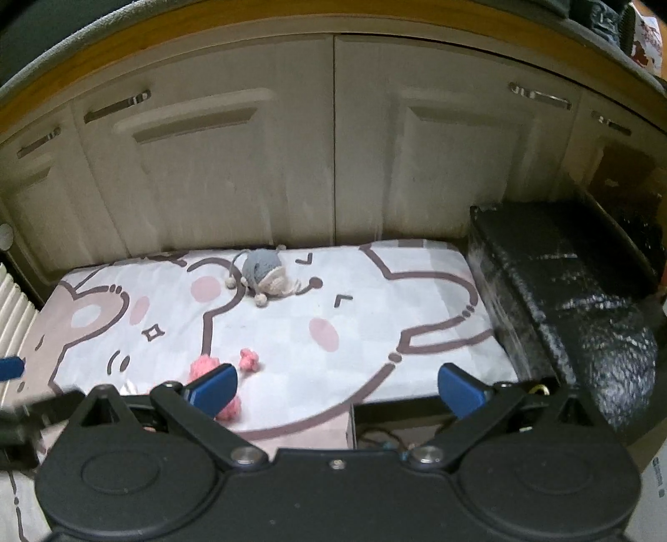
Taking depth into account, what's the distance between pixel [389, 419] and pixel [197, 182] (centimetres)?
37.1 cm
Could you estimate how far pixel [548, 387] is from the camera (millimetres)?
228 mm
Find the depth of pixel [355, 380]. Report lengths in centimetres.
30.5 cm
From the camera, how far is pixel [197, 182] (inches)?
14.7 in
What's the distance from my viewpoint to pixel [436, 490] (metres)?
0.045 m
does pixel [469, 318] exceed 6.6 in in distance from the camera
yes
